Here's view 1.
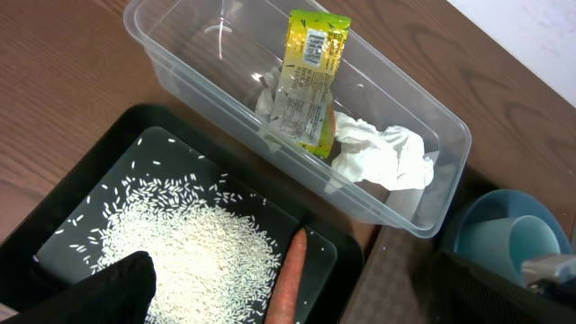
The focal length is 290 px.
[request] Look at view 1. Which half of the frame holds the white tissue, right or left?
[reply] right
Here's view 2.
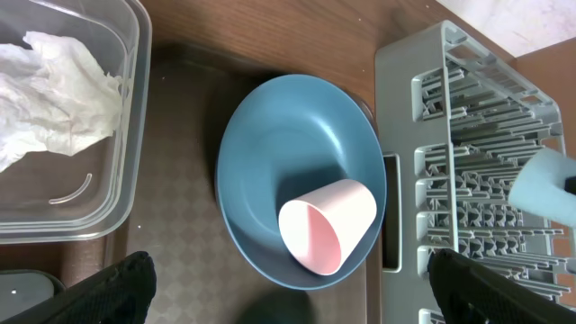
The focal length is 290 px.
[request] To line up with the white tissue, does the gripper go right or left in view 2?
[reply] left
